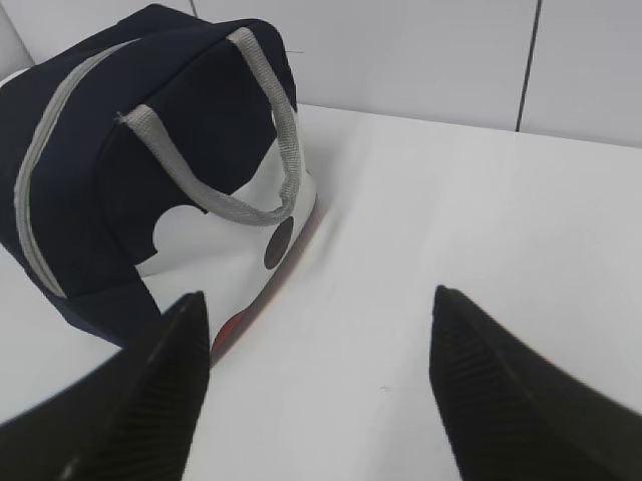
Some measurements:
The point at (530, 400) lies at roughly 7.4 centimetres from the camera.
The point at (337, 437) sits 33.9 centimetres from the camera.
In the real scene, the point at (244, 460) and the point at (530, 400) are separated by 30.7 centimetres, point to point.
